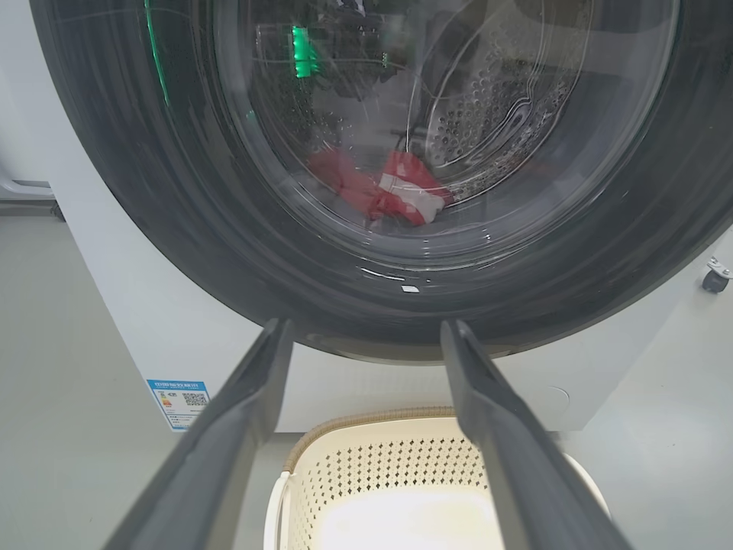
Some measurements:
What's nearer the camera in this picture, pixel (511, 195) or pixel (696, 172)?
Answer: Pixel (696, 172).
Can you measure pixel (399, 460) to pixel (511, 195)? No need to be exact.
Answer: 0.31 metres.
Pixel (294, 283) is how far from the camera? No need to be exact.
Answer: 0.30 metres.
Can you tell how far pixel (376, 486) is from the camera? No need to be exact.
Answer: 0.43 metres.
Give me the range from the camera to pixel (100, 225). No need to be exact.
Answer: 0.29 metres.
